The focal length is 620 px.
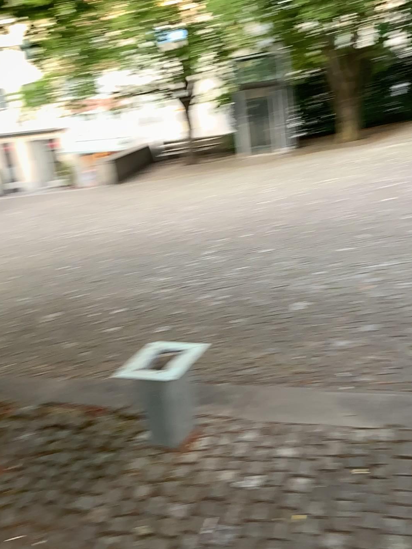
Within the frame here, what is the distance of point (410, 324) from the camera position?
4279mm

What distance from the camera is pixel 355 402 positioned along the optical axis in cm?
308

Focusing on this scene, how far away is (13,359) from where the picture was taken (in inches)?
190

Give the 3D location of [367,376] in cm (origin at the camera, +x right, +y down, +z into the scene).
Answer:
(94, 60, 359)

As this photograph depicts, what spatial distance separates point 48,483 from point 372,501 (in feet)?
4.51

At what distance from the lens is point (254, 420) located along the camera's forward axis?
9.99 feet

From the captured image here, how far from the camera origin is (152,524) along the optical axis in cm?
236

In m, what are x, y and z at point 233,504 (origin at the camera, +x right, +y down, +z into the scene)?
(0.11, 0.90, 2.41)

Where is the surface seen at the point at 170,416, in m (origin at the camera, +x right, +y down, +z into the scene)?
(-0.16, 0.66, 2.83)

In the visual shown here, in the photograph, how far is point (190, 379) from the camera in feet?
9.44

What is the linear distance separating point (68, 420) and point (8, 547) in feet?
2.92

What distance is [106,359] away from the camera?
15.9 ft

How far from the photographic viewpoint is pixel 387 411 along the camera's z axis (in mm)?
2919

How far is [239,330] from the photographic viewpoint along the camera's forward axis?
15.8 feet
